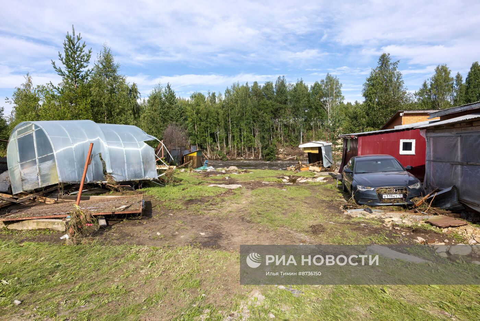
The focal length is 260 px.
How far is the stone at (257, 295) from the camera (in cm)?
361.1
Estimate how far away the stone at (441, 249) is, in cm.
506.1
